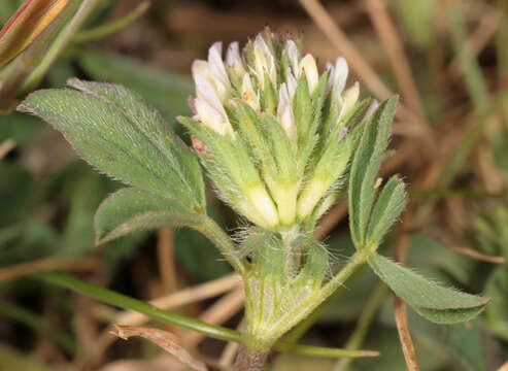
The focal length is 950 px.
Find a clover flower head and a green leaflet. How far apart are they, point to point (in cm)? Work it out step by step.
Clover flower head: pixel (273, 129), depth: about 5.1 cm
Green leaflet: pixel (122, 139), depth: about 5.4 cm
Difference across the image: about 0.9 cm
Depth difference = 5.4 - 5.1 = 0.3 cm
Total distance = sqrt(difference across the image^2 + depth difference^2) = sqrt(0.9^2 + 0.3^2) = 0.9 cm
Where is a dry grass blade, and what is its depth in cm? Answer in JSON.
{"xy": [465, 249], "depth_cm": 6.8}
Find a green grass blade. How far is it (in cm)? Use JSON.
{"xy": [182, 318], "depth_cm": 5.8}
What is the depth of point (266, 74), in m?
0.053
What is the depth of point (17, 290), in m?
0.080
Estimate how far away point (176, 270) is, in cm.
8.6
